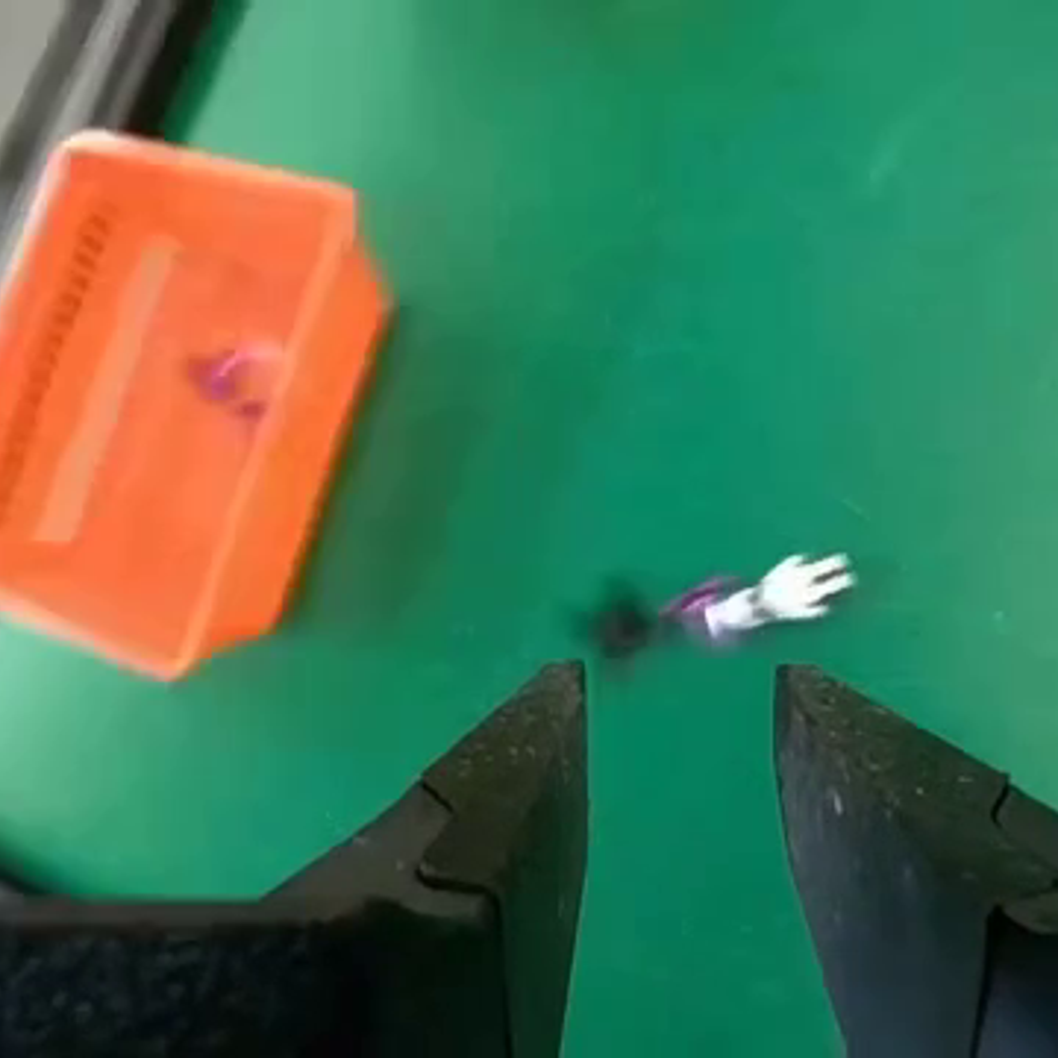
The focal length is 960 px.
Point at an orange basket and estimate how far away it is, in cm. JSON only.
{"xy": [151, 398], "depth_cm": 34.9}
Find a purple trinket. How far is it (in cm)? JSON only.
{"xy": [236, 374], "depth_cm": 34.2}
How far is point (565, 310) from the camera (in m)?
0.319
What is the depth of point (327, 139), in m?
0.352
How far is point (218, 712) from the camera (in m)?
0.333
